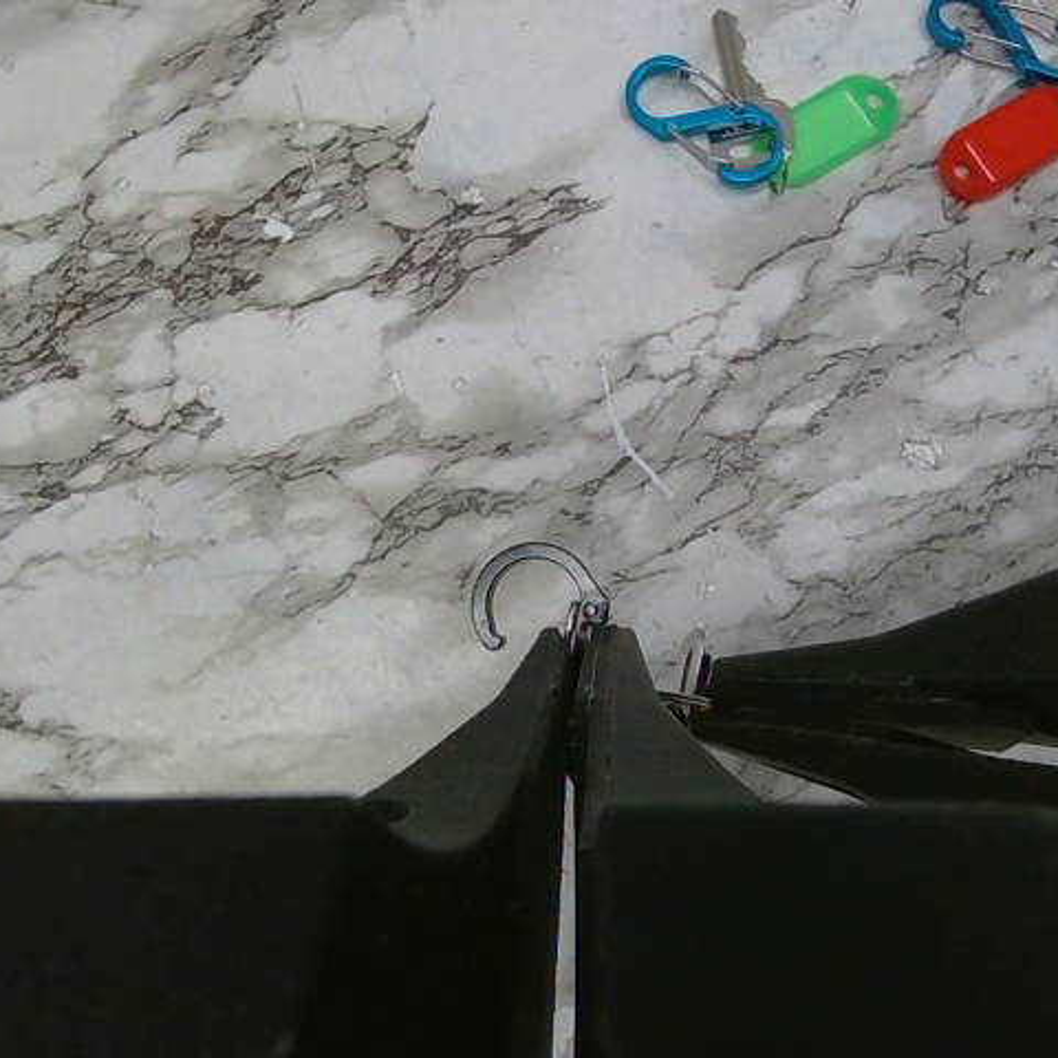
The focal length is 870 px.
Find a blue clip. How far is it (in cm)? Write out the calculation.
Pixel: (732, 120)
Opposite edges: (632, 73), (780, 169)
Span in pixels = sqrt((780 - 632)**2 + (169 - 73)**2) = 176 px
Real span ~ 5.2 cm
Distance from the camera = focal length * real span / span in pixels = 870 * 5.2 / 176 = 25.7 cm
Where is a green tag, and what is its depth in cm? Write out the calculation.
Pixel: (854, 111)
Opposite edges: (809, 97), (846, 160)
Span in pixels = sqrt((846 - 809)**2 + (160 - 97)**2) = 73 px
Real span ~ 2.2 cm
Distance from the camera = focal length * real span / span in pixels = 870 * 2.2 / 73 = 26.2 cm
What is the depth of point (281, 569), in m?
0.229
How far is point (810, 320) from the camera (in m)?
0.246
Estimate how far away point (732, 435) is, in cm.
24.0
